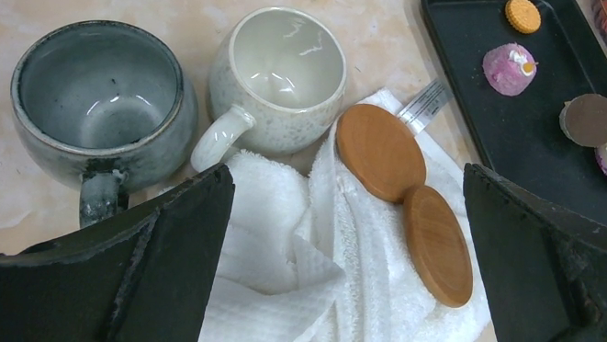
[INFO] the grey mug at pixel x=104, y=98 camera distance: 27.8 centimetres.
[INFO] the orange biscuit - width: 4.8 centimetres.
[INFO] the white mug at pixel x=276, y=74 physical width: 8.8 centimetres.
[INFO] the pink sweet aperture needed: 5.1 centimetres.
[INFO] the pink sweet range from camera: 40.9 centimetres.
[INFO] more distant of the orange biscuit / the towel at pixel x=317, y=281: The orange biscuit.
